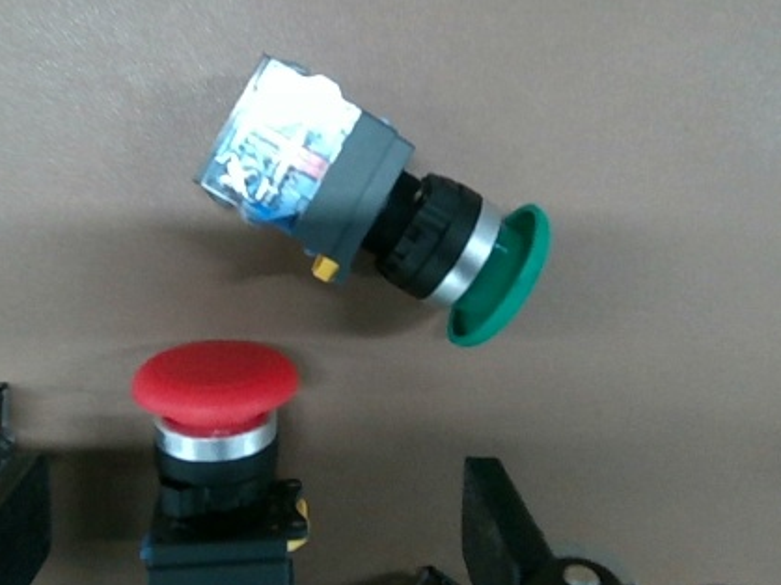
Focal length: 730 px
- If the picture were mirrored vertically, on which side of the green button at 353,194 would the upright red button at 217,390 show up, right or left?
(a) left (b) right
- (a) left
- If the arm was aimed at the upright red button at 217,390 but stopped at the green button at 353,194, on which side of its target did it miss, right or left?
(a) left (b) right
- (b) right
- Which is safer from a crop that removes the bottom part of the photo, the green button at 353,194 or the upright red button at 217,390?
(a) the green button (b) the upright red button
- (a) the green button
